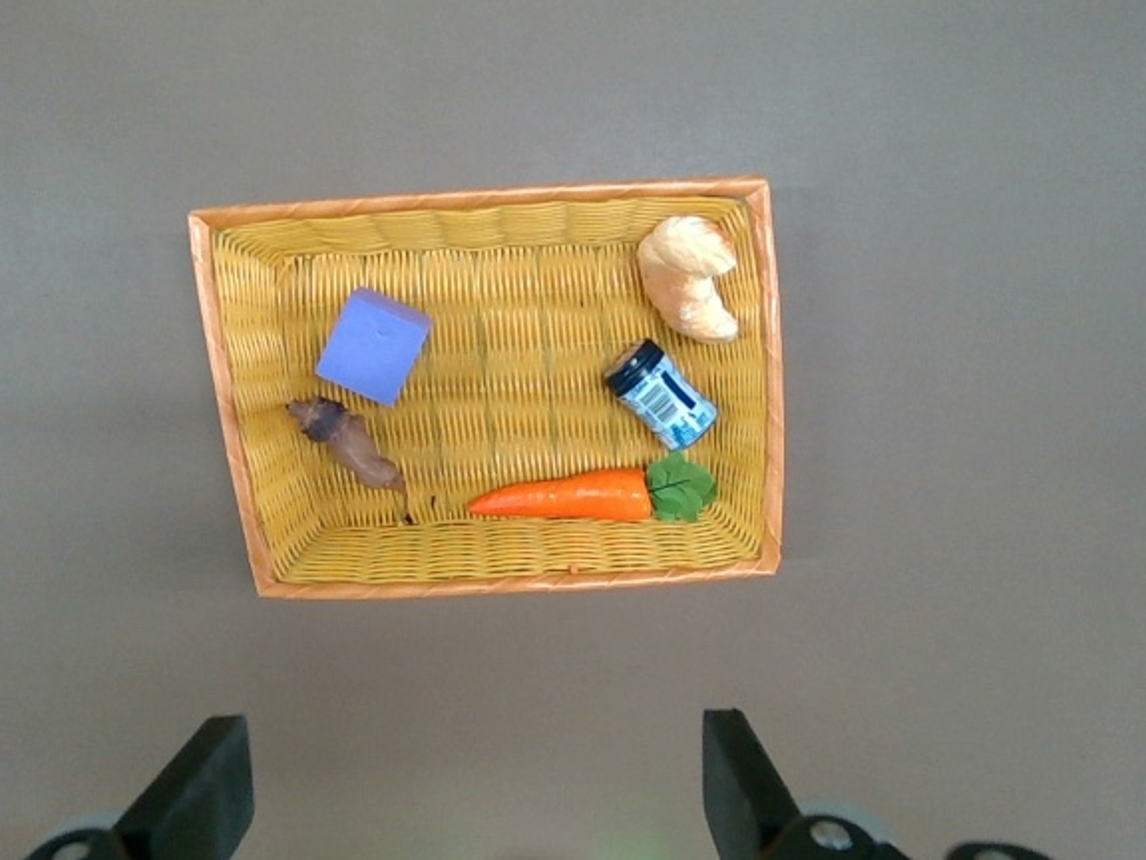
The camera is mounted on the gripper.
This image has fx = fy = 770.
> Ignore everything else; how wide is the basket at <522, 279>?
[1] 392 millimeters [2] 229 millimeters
1
